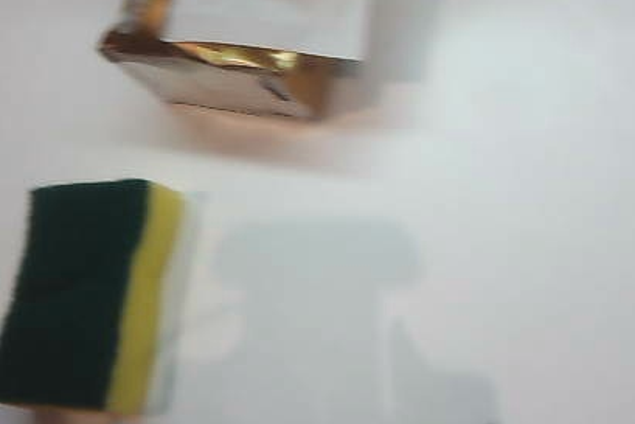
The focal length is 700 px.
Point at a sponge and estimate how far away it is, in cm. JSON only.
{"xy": [76, 348], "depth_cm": 30.8}
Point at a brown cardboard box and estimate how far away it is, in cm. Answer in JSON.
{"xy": [213, 73], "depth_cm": 30.4}
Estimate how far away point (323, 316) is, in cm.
29.9
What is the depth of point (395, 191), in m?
0.304
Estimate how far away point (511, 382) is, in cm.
26.1
